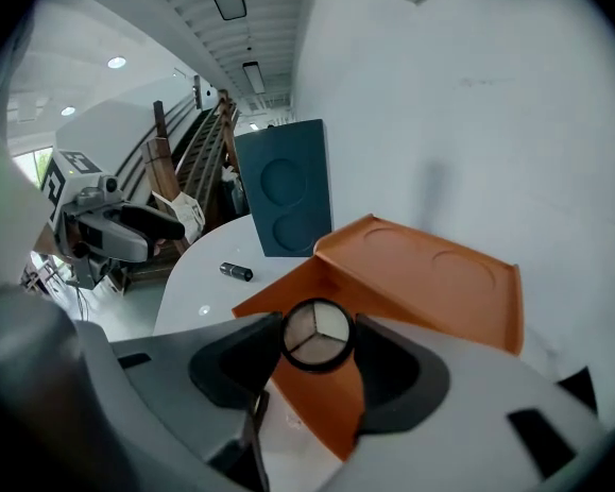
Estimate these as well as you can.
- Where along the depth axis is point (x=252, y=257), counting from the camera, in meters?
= 0.355
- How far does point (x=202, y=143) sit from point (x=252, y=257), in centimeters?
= 208.4
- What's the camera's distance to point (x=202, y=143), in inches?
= 61.4
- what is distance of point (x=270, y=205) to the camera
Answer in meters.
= 0.279
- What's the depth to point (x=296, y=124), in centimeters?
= 19.8
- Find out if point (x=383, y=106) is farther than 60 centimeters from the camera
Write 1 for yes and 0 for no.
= 0
